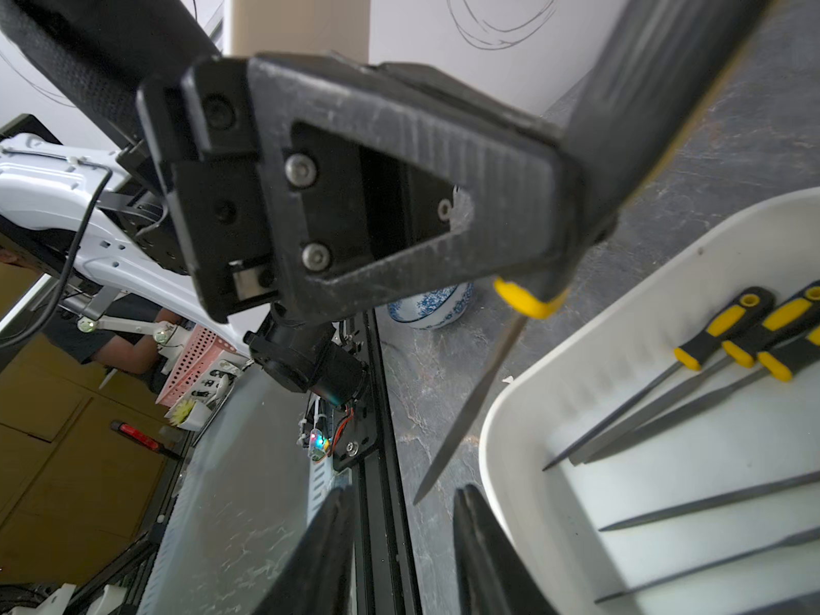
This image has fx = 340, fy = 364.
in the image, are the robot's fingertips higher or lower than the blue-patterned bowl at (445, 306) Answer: Lower
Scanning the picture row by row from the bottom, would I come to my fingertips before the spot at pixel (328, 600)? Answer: No
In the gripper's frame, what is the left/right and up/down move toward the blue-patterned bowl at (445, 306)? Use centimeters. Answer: Right 4.1 cm, then down 7.1 cm
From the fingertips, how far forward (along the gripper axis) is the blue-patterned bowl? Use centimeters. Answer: Approximately 25.6 cm
